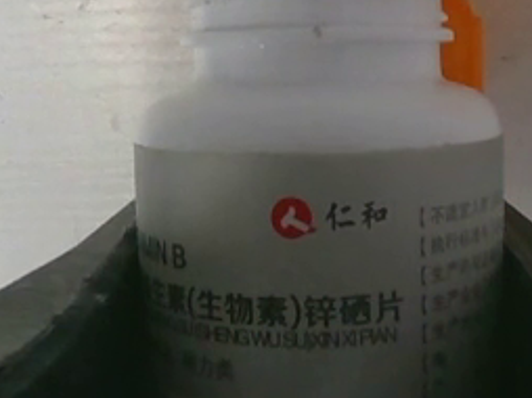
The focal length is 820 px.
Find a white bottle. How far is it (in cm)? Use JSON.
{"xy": [319, 183], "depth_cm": 9.1}
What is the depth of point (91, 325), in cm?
8.6
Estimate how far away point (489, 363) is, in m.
0.104
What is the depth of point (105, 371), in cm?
9.1
